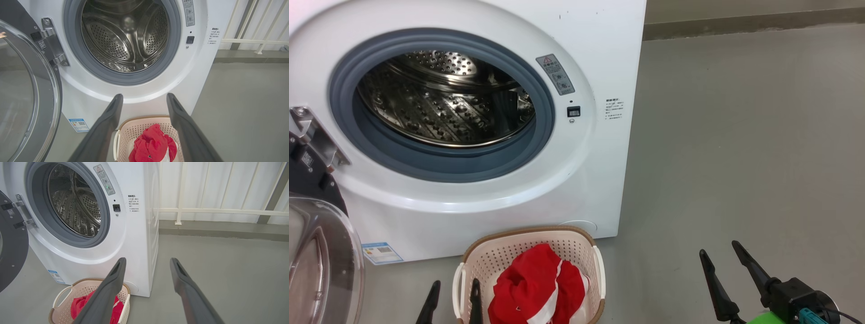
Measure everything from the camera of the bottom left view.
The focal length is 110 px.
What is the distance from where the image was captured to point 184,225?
120.9 cm

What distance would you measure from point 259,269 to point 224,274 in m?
0.265

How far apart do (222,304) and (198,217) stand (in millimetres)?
998

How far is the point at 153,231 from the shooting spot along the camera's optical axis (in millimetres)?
516

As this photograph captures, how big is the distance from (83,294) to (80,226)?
41.5cm

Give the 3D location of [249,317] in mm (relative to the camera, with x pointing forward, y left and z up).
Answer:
(485, -492, -302)

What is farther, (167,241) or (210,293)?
(167,241)

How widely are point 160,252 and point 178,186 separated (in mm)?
706

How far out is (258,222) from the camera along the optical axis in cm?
117.4

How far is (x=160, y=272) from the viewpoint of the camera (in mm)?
753

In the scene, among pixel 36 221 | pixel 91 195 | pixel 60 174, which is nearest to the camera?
pixel 36 221

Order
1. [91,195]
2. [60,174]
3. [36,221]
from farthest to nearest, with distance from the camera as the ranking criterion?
1. [91,195]
2. [60,174]
3. [36,221]

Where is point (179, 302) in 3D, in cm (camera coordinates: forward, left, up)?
(57.3, -18.6, -26.4)

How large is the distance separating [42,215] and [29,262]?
81.3 centimetres

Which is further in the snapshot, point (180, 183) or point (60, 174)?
point (180, 183)

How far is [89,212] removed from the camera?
2.596ft

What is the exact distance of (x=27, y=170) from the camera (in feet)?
1.141

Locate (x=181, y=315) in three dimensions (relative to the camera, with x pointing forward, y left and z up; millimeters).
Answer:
(523, -181, -300)

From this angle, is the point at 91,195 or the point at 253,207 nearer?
the point at 91,195

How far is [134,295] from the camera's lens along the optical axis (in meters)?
0.618

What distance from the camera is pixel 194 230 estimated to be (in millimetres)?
1109

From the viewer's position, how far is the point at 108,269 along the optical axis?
509 millimetres

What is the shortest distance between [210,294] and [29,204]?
3.078ft
